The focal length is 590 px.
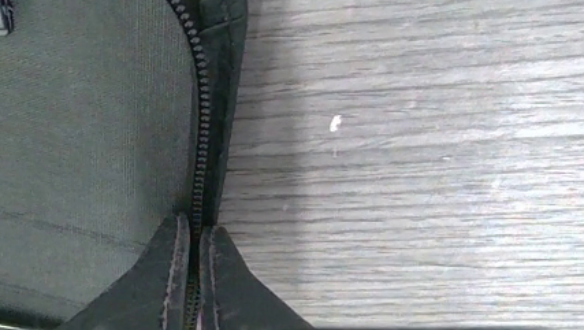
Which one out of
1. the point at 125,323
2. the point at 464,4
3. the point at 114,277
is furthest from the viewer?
the point at 114,277

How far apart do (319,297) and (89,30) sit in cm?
8.8

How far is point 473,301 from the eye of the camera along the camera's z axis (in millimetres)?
153

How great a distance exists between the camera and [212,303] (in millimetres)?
91

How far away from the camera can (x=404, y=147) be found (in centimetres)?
14.3

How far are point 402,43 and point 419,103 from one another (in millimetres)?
14

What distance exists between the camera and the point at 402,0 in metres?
0.134

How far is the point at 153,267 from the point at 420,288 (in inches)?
2.93

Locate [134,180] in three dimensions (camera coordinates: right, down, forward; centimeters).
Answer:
(-4.0, 0.4, 14.6)

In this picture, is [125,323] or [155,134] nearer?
[125,323]

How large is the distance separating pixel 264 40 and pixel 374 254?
59 millimetres

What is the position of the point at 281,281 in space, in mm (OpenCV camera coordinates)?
(-3, 30, 154)

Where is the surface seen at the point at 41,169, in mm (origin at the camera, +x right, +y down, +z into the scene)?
(-65, 1, 146)

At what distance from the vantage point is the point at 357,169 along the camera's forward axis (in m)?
0.145

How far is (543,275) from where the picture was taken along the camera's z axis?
150 millimetres

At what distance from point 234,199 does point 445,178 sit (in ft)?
0.165

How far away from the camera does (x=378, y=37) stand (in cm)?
13.7

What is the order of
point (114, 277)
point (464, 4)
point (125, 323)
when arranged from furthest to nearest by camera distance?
point (114, 277) → point (464, 4) → point (125, 323)

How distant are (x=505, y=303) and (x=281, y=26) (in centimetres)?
8.7

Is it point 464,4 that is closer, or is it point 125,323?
point 125,323

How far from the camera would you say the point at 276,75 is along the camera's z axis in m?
0.140

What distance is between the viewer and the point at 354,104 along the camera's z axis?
0.141m
